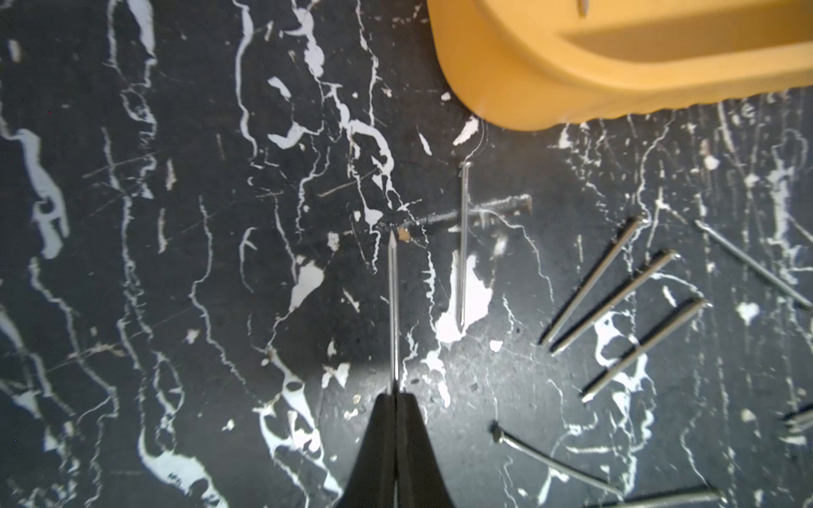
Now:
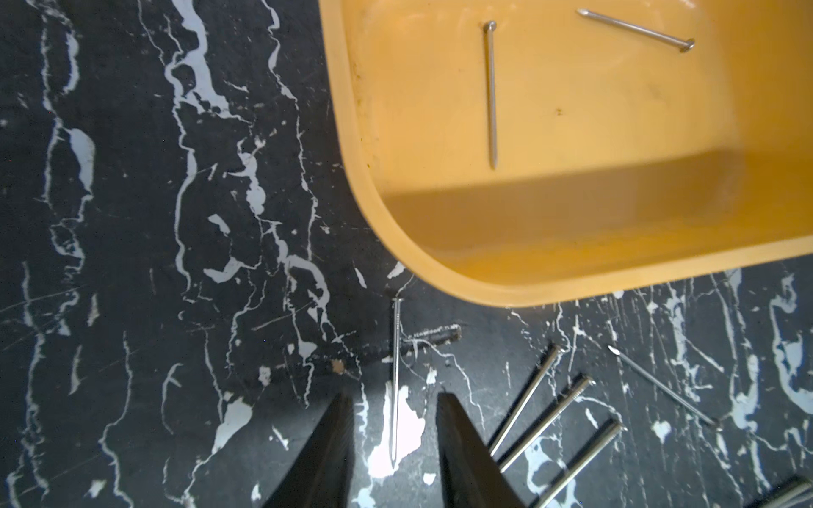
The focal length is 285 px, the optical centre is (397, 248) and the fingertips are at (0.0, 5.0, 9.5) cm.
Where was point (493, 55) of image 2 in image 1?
out of view
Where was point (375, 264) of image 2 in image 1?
[440, 130]
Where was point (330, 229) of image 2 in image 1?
[392, 91]
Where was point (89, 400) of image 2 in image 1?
[177, 258]
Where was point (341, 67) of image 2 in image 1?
out of view
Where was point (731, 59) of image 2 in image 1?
out of view
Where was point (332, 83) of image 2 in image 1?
out of view
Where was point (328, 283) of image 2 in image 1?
[392, 150]
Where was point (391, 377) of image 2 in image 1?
[459, 245]
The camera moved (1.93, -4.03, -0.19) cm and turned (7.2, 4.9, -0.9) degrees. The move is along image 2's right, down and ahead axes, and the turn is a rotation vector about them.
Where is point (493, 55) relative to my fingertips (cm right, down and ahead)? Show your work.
In image 1: out of view, so can't triangulate
Estimated depth ≈ 14.9 cm
Right of the camera ≈ 5.0 cm
Down from the camera ≈ -9.5 cm
Offset = (right, down, depth) - fingertips = (5.0, -9.5, 14.9) - (0.0, 5.0, 9.5) = (5.0, -14.5, 5.4) cm
Is that point where the fingertips would close? no
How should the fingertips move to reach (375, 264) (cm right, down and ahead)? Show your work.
In image 1: (440, 130)
Lens distortion: small, but non-square pixels can throw off triangulation
Estimated depth ≈ 13.7 cm
Right of the camera = (x - centre x) * depth / focal length = (375 - 397) * 13.7 / 285 = -1.1 cm
Down from the camera = (y - centre y) * depth / focal length = (264 - 248) * 13.7 / 285 = 0.8 cm
Offset = (right, down, depth) - fingertips = (-1.1, 0.8, 13.7) - (0.0, 5.0, 9.5) = (-1.1, -4.2, 4.2) cm
Is that point where the fingertips would close? no
